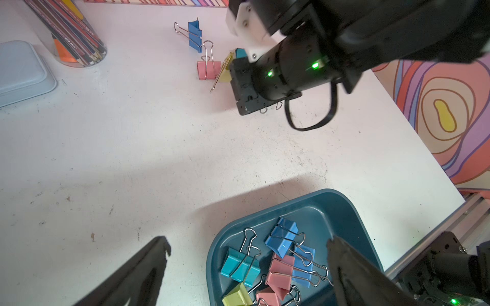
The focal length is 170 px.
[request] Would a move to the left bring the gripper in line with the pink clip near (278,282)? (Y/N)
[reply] N.
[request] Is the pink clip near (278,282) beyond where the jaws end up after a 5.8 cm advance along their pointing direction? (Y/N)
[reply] Y.
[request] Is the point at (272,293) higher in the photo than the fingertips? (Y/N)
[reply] N.
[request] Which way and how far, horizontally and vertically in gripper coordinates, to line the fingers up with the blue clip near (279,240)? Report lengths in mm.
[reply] The sideways and vertical offset from the gripper's axis to the blue clip near (279,240) is 55 mm to the right and 160 mm down.
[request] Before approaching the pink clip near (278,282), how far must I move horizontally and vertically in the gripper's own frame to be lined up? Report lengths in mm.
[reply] Shift 47 mm to the right and 182 mm down.
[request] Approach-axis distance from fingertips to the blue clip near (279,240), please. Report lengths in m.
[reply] Approx. 0.124 m.
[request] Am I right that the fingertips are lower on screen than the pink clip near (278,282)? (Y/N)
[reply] N.
